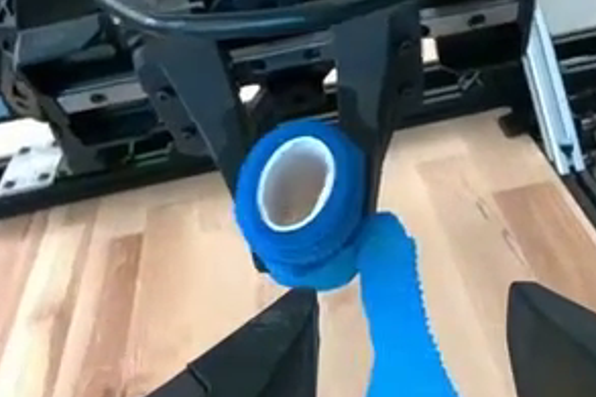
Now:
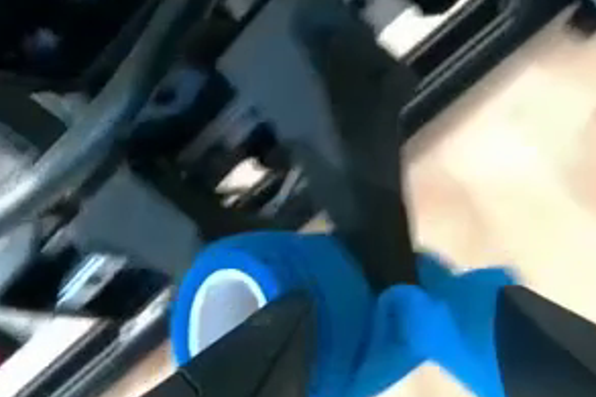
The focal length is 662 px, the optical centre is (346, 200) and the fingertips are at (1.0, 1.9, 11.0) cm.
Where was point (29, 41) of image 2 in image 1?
out of view
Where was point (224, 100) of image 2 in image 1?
[287, 36]
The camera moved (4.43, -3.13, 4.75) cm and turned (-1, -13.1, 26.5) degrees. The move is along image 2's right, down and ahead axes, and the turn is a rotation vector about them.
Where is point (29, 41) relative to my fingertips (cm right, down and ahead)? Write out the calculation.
Same point in image 1: out of view, so can't triangulate
Depth by eye ≈ 15.1 cm
Right of the camera = (x − centre x) × depth / focal length = (29 − 346) × 15.1 / 662 = -7.2 cm
Down from the camera = (y − centre y) × depth / focal length = (41 − 200) × 15.1 / 662 = -3.6 cm
From the fingertips = (right, down, depth) − fingertips = (-7.2, -3.6, 15.1) − (1.0, 1.9, 11.0) = (-8.2, -5.5, 4.1) cm
Is that point where the fingertips would close? no
